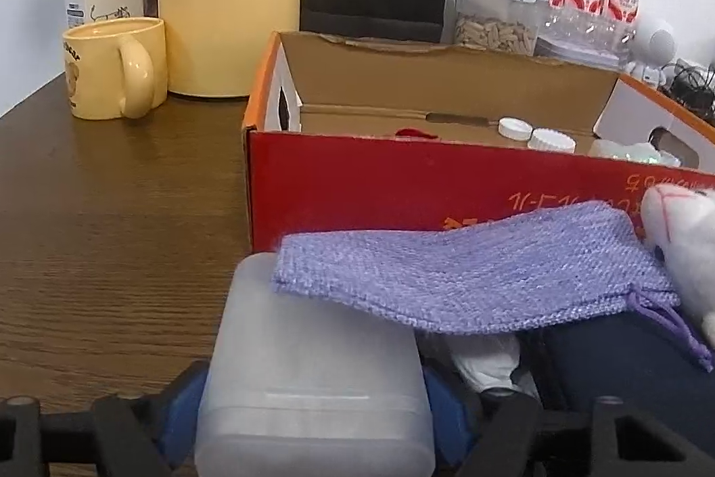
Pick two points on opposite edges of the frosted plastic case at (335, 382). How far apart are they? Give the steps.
Physical size ~ 5.4 cm
Edge pixels: (207, 380), (424, 384)
Apparent size = sqrt((424 - 207)**2 + (384 - 380)**2) = 217 px
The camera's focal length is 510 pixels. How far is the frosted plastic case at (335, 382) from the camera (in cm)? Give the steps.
Distance = focal length * physical size / apparent size = 510 * 5.4 / 217 = 12.7 cm
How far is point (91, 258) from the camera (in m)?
0.244
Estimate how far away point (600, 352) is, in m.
0.130
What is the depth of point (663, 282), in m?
0.145
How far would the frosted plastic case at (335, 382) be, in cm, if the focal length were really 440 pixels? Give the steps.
Distance = focal length * physical size / apparent size = 440 * 5.4 / 217 = 10.9 cm
